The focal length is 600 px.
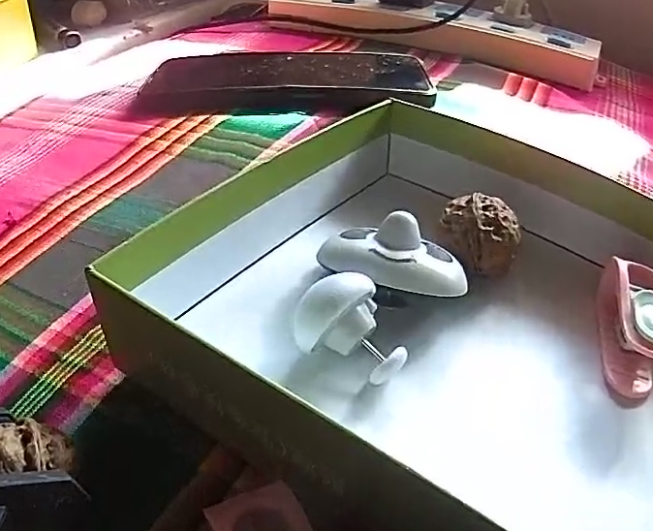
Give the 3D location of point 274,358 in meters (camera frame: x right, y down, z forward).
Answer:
(-0.014, 0.026, 0.165)

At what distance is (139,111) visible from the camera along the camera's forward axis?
12.37 inches

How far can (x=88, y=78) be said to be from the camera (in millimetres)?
373

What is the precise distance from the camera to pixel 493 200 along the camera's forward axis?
7.58 inches

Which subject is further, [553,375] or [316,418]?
[553,375]

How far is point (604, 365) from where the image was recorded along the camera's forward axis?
16.7cm

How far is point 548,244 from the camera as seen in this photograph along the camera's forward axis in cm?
21.5

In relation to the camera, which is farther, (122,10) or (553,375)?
(122,10)

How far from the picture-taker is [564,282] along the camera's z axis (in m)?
0.198

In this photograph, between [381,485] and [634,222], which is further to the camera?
[634,222]

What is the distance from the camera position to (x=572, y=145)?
29.5 centimetres

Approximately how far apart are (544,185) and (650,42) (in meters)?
0.397

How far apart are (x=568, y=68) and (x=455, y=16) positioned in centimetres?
8.5

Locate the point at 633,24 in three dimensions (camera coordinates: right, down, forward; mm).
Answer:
(284, -239, 474)

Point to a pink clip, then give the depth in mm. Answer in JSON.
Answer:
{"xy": [634, 327], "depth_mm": 155}

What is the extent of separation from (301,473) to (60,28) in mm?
507

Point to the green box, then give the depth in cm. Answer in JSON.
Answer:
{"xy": [222, 419], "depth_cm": 13.3}

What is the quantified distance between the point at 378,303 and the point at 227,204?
0.055 metres

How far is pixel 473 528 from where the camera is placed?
93mm
